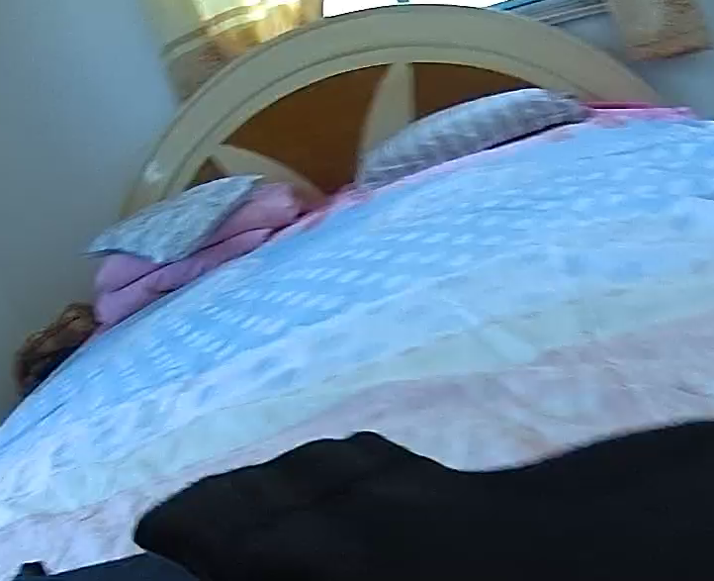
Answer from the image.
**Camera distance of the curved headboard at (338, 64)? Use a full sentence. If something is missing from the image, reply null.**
Relative to the camera, the curved headboard at (338, 64) sits at a depth of 1.77 m.

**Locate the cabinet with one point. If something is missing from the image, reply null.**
null

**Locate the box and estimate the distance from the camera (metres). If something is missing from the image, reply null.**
null

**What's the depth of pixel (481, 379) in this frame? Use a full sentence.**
From where the picture was taken, pixel (481, 379) is about 0.36 m away.

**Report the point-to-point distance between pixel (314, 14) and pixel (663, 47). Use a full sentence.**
distance from pixel (314, 14) to pixel (663, 47) is roughly 1.02 m

